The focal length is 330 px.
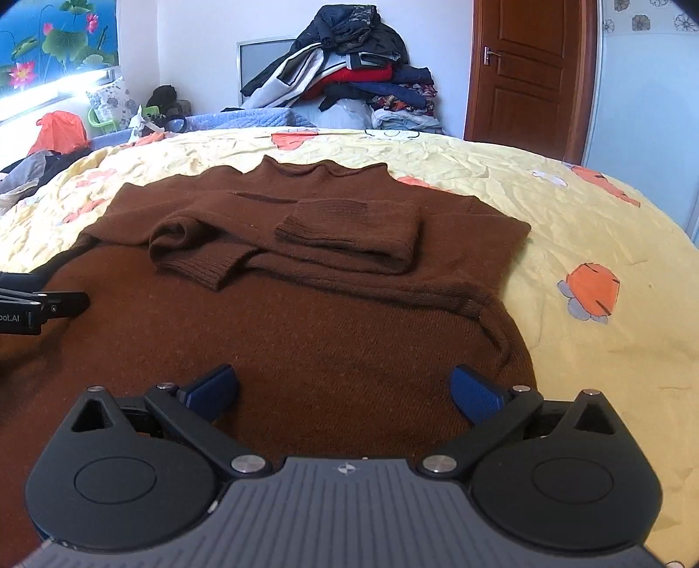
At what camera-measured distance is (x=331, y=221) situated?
0.247 meters

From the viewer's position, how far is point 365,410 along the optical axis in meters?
0.131

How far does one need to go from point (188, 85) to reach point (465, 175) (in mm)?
2823

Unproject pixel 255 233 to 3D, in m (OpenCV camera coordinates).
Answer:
(-0.063, -0.043, 0.222)

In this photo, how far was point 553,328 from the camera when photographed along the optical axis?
16.6 cm

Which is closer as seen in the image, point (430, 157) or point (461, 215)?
point (461, 215)

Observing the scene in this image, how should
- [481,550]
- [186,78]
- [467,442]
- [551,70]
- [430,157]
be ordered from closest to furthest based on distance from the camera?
[481,550]
[467,442]
[430,157]
[551,70]
[186,78]

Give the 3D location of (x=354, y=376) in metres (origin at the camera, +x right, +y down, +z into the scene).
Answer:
(0.004, 0.037, 0.143)

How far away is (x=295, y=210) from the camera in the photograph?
0.881ft

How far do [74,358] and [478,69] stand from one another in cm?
243.4

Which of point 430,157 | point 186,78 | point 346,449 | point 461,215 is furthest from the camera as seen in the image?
point 186,78

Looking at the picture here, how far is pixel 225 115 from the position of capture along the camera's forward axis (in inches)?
34.72

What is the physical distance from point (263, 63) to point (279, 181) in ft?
7.648

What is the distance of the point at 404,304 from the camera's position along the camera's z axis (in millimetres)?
180

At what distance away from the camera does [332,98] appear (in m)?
1.656

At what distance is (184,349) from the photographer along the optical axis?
0.506 ft

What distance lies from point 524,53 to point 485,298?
241.8cm

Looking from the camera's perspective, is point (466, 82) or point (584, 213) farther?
point (466, 82)

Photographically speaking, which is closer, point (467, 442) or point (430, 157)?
point (467, 442)

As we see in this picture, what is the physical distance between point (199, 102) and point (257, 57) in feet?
2.192

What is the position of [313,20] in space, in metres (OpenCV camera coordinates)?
(-0.202, -1.704, 1.500)

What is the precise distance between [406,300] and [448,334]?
1.25 inches

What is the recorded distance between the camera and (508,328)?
152mm
